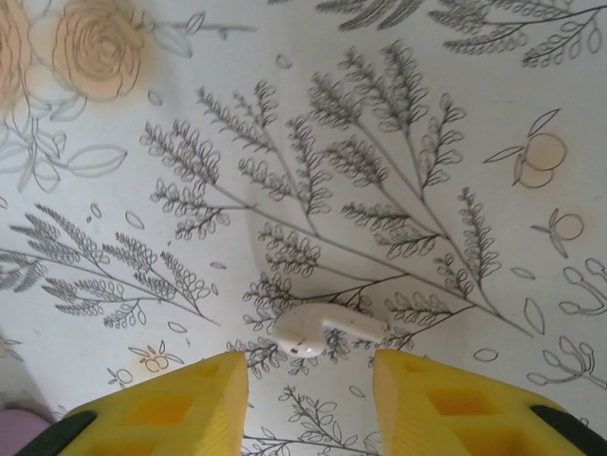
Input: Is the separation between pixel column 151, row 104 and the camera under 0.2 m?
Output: yes
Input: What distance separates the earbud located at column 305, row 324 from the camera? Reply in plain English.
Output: Maybe 0.107 m.
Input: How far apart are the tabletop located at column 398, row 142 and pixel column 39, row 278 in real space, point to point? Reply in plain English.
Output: 0.125 m or so.
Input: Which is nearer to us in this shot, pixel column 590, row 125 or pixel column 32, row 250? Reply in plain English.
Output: Pixel column 590, row 125, by the look of it.
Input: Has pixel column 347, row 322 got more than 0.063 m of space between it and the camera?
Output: yes
